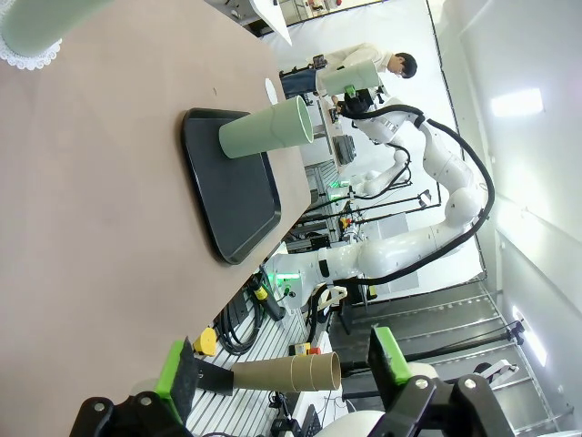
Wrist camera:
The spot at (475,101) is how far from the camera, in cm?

Around 336.6 cm.

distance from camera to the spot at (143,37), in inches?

Depth: 15.4 in.

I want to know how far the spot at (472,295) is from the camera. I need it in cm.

The spot at (472,295) sits about 388.8 cm away.

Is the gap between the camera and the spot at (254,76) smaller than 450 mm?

no

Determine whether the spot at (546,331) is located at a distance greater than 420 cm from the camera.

no

